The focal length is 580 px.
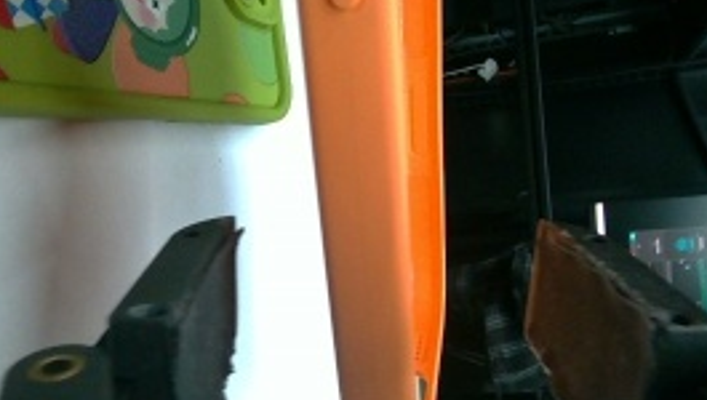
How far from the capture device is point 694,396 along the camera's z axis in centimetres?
6.8

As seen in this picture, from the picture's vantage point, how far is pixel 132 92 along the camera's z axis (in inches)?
5.51

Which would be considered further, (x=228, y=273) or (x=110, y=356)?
(x=228, y=273)

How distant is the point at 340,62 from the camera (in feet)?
0.212

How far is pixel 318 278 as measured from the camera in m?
0.271

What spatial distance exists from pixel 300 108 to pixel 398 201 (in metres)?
0.207

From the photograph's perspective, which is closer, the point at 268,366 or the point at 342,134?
the point at 342,134

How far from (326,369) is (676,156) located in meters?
2.183

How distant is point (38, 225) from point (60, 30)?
0.042 metres

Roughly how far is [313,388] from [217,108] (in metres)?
0.138

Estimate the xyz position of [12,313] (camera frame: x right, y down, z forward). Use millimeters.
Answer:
(-70, 23, 115)

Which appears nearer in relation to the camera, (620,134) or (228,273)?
(228,273)

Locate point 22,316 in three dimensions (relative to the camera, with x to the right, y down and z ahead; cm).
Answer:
(-7.0, 2.4, 11.8)

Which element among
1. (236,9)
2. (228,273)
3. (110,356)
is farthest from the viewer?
(236,9)

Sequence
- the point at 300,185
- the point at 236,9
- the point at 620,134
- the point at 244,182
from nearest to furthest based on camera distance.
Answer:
the point at 236,9 → the point at 244,182 → the point at 300,185 → the point at 620,134

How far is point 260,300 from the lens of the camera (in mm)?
216

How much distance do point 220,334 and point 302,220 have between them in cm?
17.7

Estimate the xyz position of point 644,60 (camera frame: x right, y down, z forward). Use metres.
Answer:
(1.058, -0.511, 2.173)

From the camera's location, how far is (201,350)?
7.4 cm

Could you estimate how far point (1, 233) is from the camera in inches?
4.52

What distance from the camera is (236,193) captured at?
0.206 metres

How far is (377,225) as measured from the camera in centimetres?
6.9

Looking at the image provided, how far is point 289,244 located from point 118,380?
0.181 m
